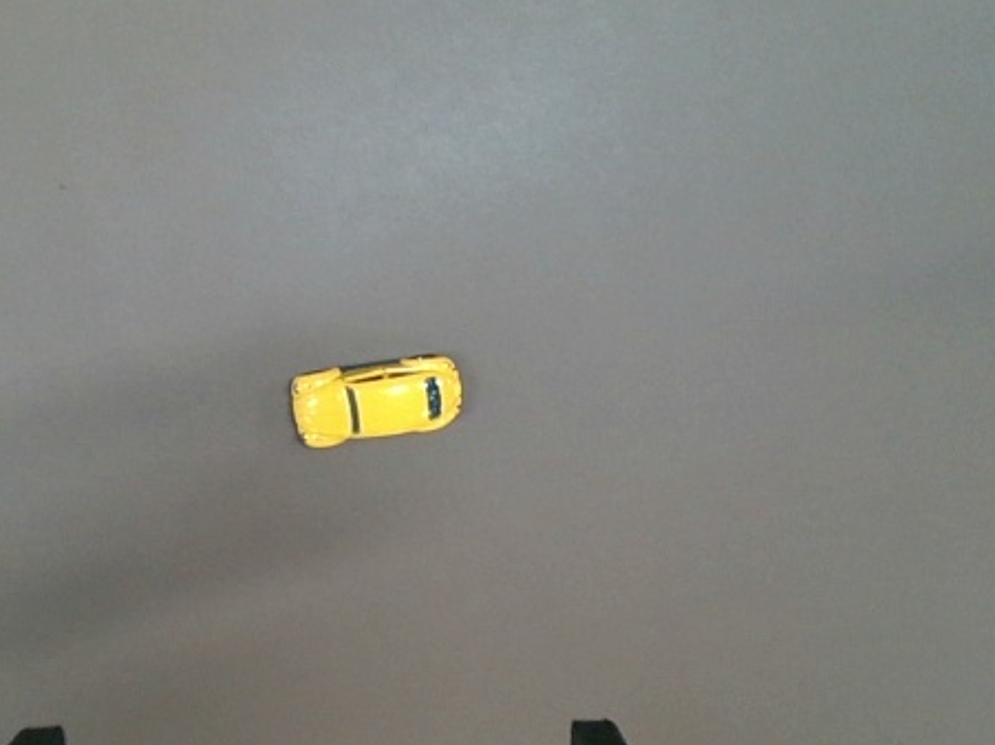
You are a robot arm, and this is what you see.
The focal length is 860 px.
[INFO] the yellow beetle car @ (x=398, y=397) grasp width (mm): 44
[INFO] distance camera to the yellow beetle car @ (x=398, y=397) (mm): 534
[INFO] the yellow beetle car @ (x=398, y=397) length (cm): 10.6
